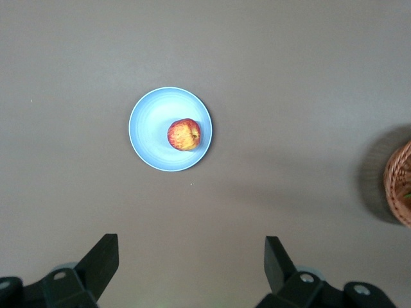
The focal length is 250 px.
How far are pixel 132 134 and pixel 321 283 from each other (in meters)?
0.558

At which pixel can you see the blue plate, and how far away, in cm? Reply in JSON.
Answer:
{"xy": [150, 121], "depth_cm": 60.7}

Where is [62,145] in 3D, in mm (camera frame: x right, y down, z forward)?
(-375, -29, 638)

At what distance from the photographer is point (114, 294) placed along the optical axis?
2.288 feet

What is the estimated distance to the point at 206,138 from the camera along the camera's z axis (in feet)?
1.937

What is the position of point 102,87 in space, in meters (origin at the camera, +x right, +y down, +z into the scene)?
(-0.258, -0.171, 0.608)

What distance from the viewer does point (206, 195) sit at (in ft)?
2.081

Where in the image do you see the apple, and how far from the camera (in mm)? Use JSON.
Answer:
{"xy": [185, 135], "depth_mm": 540}

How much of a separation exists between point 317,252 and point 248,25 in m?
0.588

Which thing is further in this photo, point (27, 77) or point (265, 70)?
point (27, 77)

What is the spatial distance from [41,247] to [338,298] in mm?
805

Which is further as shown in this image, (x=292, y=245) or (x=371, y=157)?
(x=292, y=245)

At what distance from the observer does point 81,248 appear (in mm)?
681

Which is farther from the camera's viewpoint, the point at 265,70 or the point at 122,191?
the point at 122,191

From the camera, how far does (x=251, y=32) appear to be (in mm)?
567

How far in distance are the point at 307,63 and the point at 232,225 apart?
1.420 feet

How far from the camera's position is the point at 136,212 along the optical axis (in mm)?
654

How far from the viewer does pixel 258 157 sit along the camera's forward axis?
0.611 meters

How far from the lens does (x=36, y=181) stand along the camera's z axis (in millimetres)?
658
